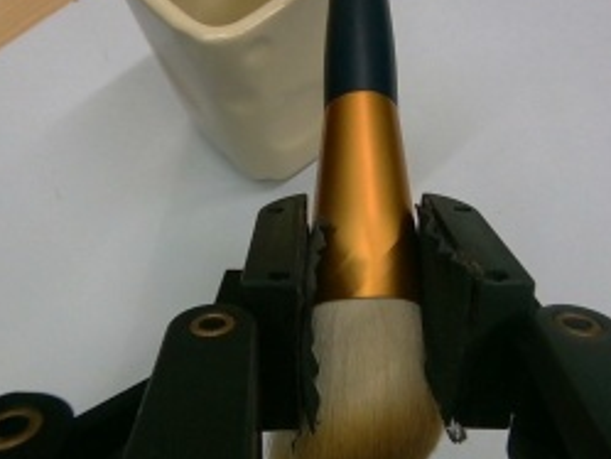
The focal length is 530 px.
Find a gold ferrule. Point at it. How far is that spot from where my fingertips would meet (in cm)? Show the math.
Where the fingertips would meet: pixel (359, 259), depth ≈ 11.4 cm
Gold ferrule: pixel (361, 202), depth ≈ 9.8 cm
Ahead = object depth - fingertip depth = 9.8 - 11.4 = -1.6 cm
Right of the fingertips ≈ -0.1 cm
Down from the fingertips ≈ -1.1 cm
Straight-line distance = √(ahead² + right² + down²) = √((-1.6)² + (-0.1)² + (-1.1)²) = 1.9 cm
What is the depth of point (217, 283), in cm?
25.5
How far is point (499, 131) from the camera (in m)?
0.273
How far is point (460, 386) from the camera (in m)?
0.079
